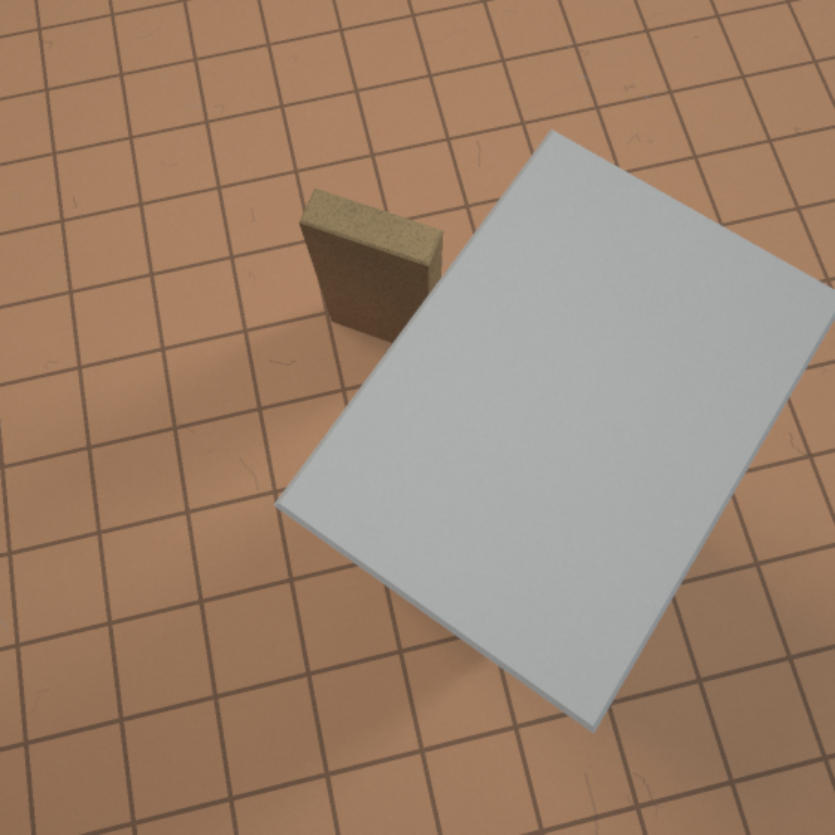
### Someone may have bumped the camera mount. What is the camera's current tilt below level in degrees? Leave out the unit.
75

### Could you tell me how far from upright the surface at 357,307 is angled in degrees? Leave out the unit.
0

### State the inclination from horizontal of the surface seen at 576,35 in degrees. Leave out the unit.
0

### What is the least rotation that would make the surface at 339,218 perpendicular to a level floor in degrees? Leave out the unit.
90

